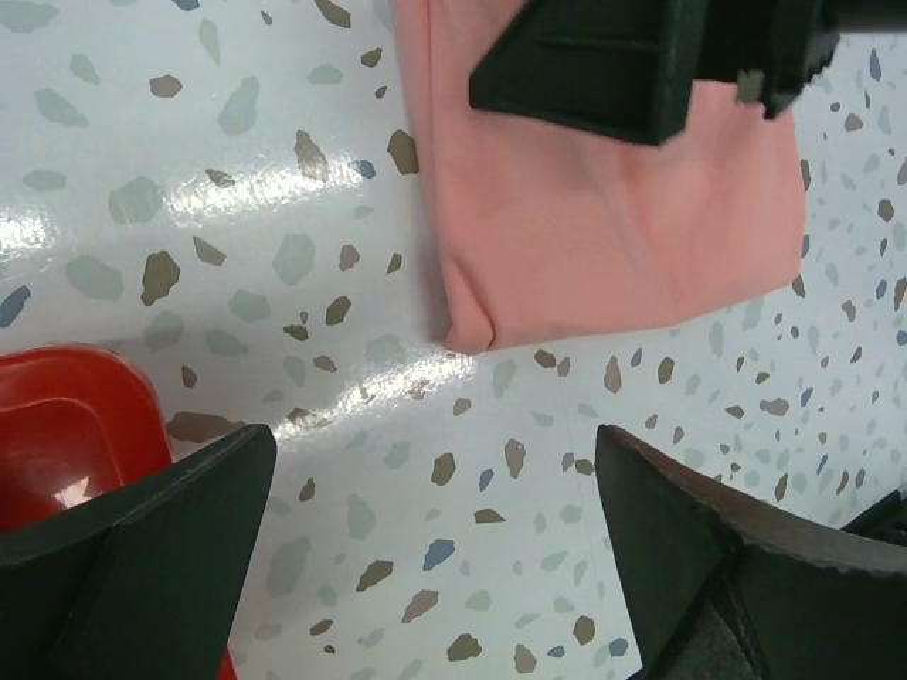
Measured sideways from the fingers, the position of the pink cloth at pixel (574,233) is 5.9 centimeters right.
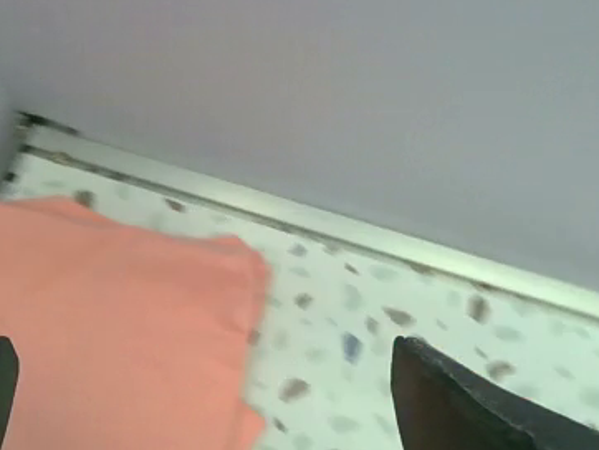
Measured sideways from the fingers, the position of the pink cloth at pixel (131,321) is 6.4 centimeters left.
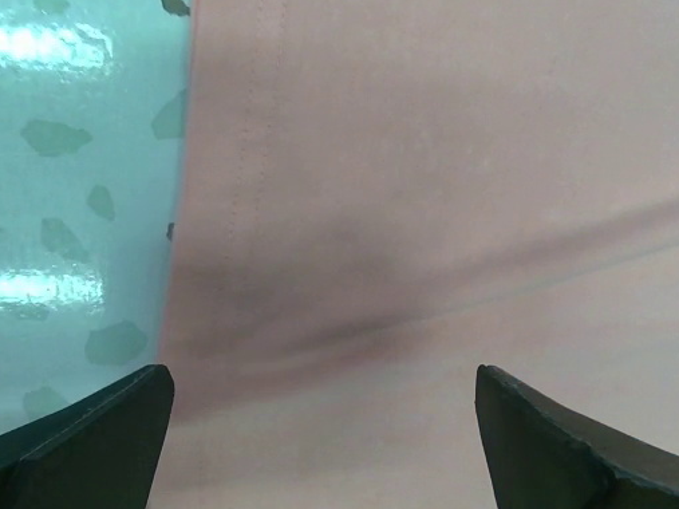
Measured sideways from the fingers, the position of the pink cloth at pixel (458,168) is 4.4 centimeters right.
